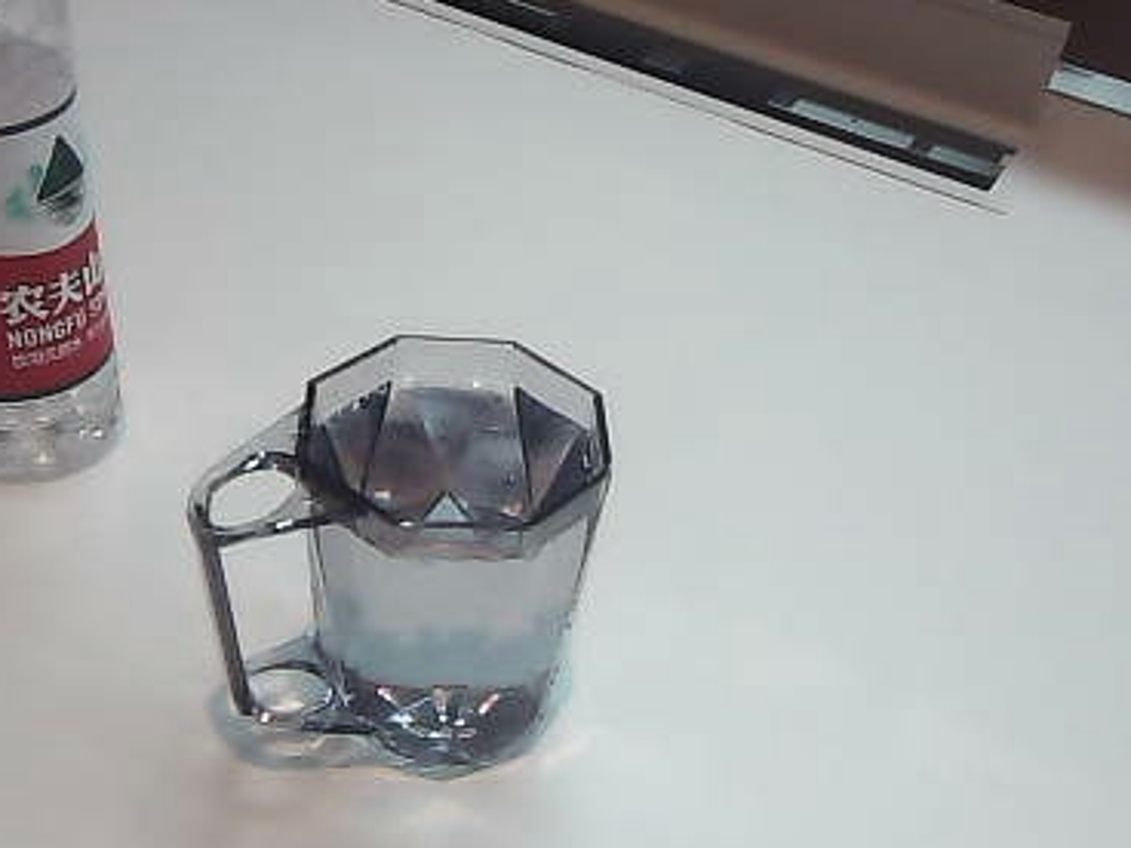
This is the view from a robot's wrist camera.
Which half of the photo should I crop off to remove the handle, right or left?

left

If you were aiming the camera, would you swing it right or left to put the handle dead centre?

left

